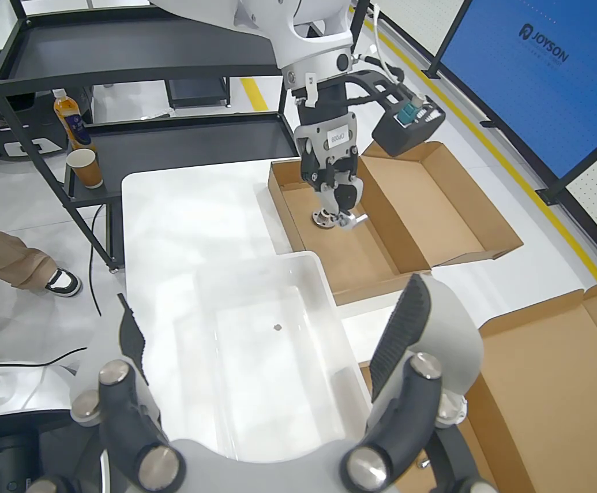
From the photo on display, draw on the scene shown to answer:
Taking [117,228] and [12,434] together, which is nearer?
[12,434]

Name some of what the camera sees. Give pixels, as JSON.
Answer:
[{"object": "clear plastic tray", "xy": [325, 290]}]

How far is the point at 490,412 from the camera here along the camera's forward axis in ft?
1.341

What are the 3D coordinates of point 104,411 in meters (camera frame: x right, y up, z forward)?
(-0.050, -0.043, 0.064)

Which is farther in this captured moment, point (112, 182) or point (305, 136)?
point (112, 182)

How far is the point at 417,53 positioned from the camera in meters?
2.349

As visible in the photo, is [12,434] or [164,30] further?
[164,30]

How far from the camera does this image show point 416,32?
227.1 cm

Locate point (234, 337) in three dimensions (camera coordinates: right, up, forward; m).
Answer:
(-0.105, -0.150, 0.433)

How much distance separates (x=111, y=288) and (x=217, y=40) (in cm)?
89.0

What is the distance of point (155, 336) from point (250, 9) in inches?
17.16

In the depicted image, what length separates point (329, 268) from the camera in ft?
1.773

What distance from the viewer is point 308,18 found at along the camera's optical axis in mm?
273

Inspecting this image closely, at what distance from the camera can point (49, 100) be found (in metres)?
1.022

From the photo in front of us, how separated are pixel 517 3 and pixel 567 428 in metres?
2.303

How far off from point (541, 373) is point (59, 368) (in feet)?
3.078

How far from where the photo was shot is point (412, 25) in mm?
2293

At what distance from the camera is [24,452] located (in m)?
0.514
